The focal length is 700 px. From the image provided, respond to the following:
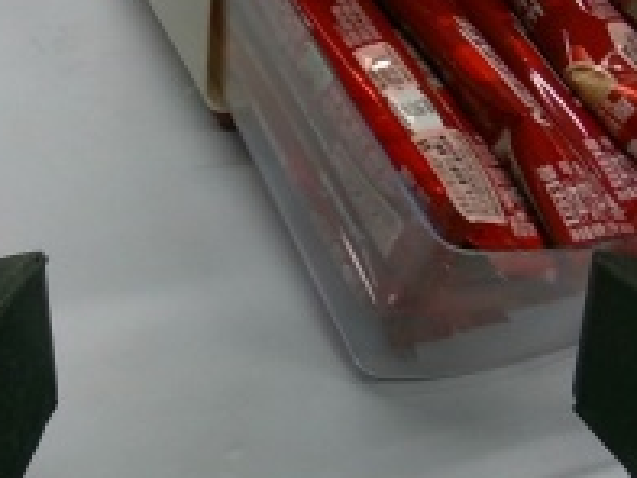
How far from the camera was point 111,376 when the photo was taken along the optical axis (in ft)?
0.546

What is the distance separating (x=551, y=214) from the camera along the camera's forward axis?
0.159 meters

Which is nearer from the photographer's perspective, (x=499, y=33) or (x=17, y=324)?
(x=17, y=324)

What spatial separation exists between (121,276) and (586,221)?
4.62 inches

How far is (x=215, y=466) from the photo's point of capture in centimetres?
15.4

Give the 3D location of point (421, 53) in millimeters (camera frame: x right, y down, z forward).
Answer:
(27, -49, 190)

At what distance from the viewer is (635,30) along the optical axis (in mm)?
198

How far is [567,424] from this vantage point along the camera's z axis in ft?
0.575

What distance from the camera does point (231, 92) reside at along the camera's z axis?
0.682 feet

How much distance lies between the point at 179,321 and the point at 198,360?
0.51 inches

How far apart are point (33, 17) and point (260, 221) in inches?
5.79

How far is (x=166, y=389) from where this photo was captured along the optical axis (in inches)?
6.54

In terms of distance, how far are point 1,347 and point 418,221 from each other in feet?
0.257

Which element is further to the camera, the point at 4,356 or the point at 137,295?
the point at 137,295

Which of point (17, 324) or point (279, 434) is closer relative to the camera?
point (17, 324)

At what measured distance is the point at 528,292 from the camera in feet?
0.479

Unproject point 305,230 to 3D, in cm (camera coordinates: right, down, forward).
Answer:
(-0.4, -0.2, 18.3)
